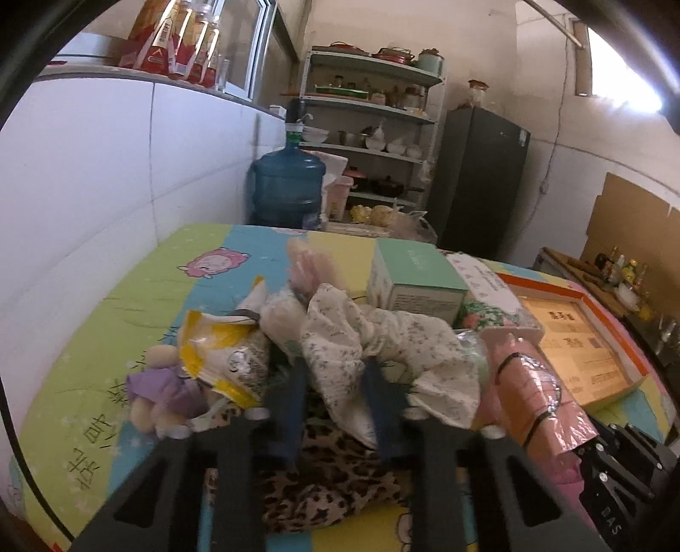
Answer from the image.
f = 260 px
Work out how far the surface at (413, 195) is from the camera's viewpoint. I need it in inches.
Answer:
Roughly 72.7in.
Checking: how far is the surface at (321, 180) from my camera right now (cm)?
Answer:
Roughly 88.7cm.
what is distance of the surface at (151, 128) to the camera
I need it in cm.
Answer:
Roughly 23.8cm.
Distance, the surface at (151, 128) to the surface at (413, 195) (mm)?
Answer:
Roughly 1894mm.
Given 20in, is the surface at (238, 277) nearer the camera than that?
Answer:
Yes.
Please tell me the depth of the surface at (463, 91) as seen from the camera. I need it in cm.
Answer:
Roughly 154.9cm.
